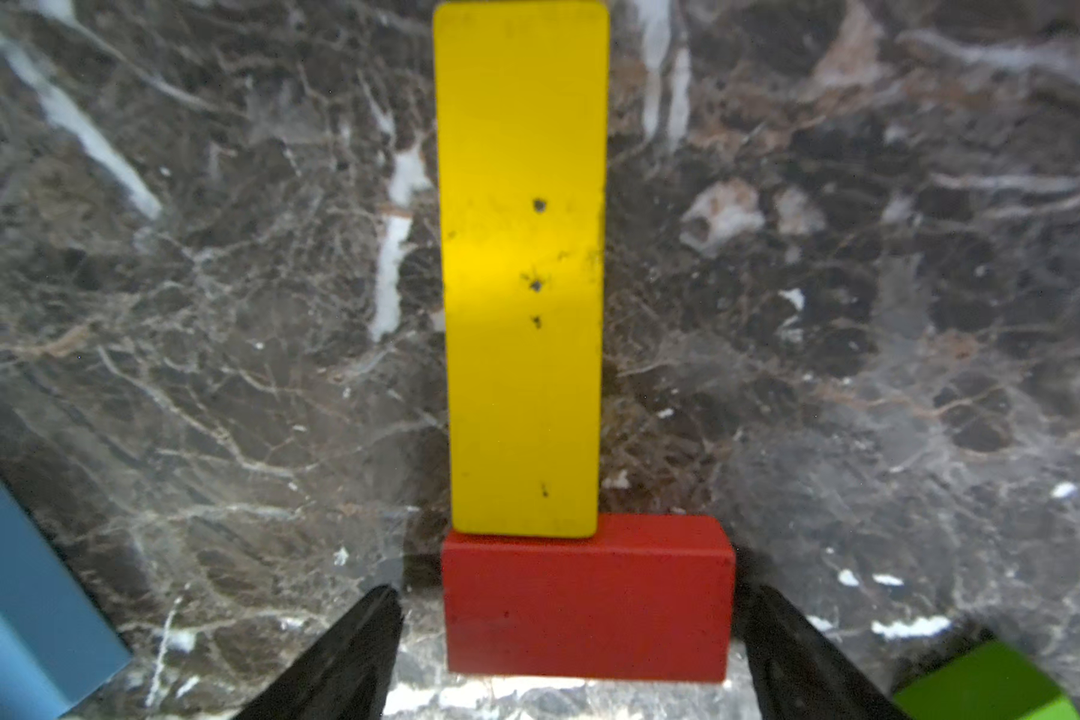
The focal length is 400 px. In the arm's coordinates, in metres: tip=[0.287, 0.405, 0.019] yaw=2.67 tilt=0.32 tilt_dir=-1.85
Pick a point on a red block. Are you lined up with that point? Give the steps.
Red block: at (614, 606)
Spot straight below the gripper: (572, 595)
Error right in the picture ≈ 0.009 m
Error up in the picture ≈ 0.007 m, after correcting for the viewing angle (in raw pixels, the point is below the landing spot)
Picture right, in the arm's axes = (cos(yaw), sin(yaw)) = (cos(2.67), sin(2.67)) = (-0.891, 0.454)
Picture up, in the arm's axes = (-sin(yaw), cos(yaw)) = (-0.454, -0.891)
Move = error right · picture right + error up · picture up = 0.009 · (-0.891, 0.454) + 0.007 · (-0.454, -0.891) = (-0.011, -0.002) m
Goal = tip + move = (0.287, 0.405) + (-0.011, -0.002) = (0.276, 0.403) m
Distance to move = √((-0.011)² + (-0.002)²) = 0.011 m
Lined up (within 0.02 m)? 0.011 < 0.02, so yes
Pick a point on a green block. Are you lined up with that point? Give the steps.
Green block: at (990, 686)
Spot straight below the gripper: (572, 595)
Error right in the picture ≈ 0.093 m
Error up in the picture ≈ -0.014 m
Picture right, in the arm's axes = (cos(yaw), sin(yaw)) = (cos(2.67), sin(2.67)) = (-0.891, 0.454)
Picture up, in the arm's axes = (-sin(yaw), cos(yaw)) = (-0.454, -0.891)
Move = error right · picture right + error up · picture up = 0.093 · (-0.891, 0.454) + (-0.014) · (-0.454, -0.891) = (-0.077, 0.055) m
Goal = tip + move = (0.287, 0.405) + (-0.077, 0.055) = (0.210, 0.460) m
Distance to move = √((-0.077)² + 0.055²) = 0.095 m
Lined up (within 0.02 m)? 0.095 ≥ 0.02, so no
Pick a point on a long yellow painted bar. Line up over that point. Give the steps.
Long yellow painted bar: at (522, 56)
Spot straight below the gripper: (572, 595)
Error right in the picture ≈ -0.008 m
Error up in the picture ≈ 0.102 m
Picture right, in the arm's axes = (cos(yaw), sin(yaw)) = (cos(2.67), sin(2.67)) = (-0.891, 0.454)
Picture up, in the arm's axes = (-sin(yaw), cos(yaw)) = (-0.454, -0.891)
Move = error right · picture right + error up · picture up = -0.008 · (-0.891, 0.454) + 0.102 · (-0.454, -0.891) = (-0.039, -0.095) m
Goal = tip + move = (0.287, 0.405) + (-0.039, -0.095) = (0.248, 0.310) m
Distance to move = √((-0.039)² + (-0.095)²) = 0.103 m
Lined up already (within 0.02 m)? 0.103 ≥ 0.02, so no
